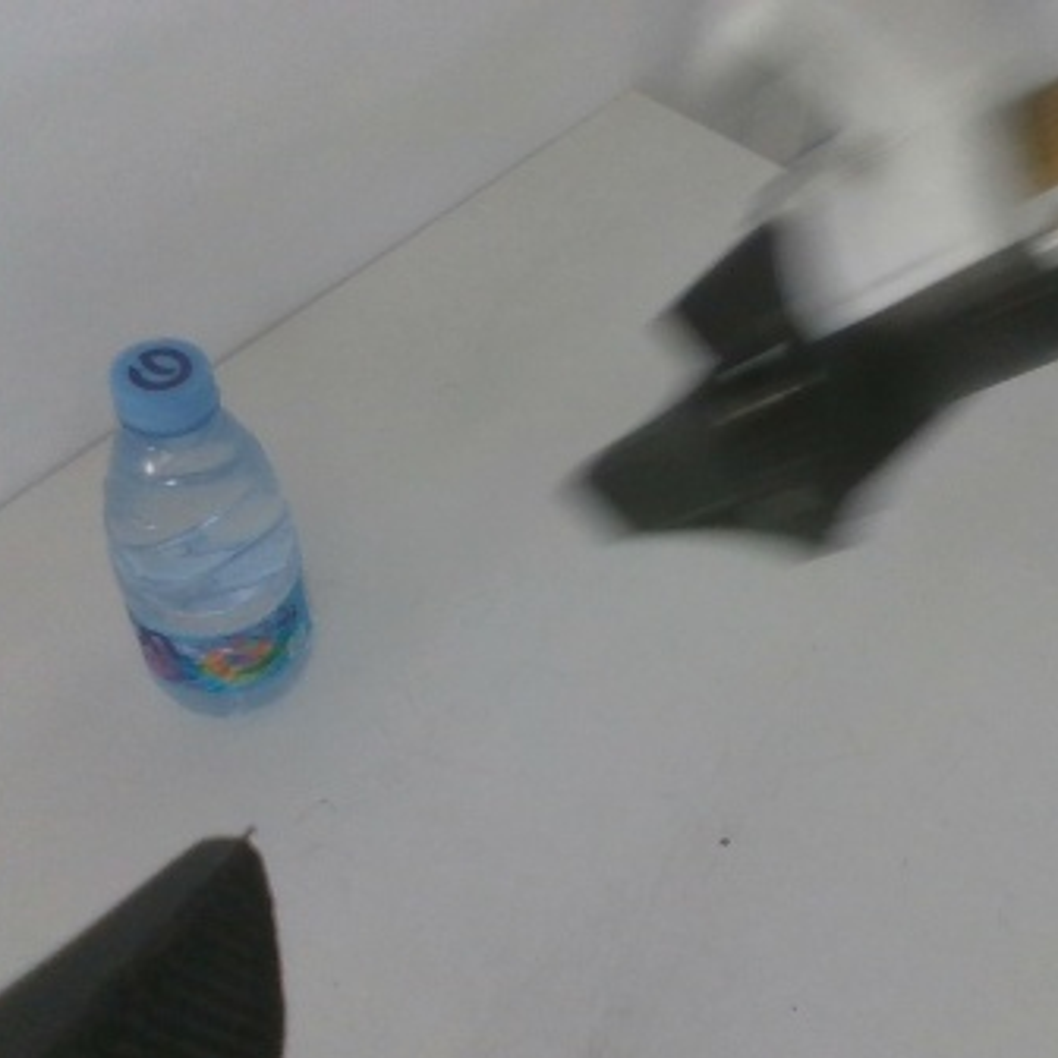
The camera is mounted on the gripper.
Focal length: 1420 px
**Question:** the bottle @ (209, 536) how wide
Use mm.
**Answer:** 59 mm

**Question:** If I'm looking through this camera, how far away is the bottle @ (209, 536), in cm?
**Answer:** 48.9 cm

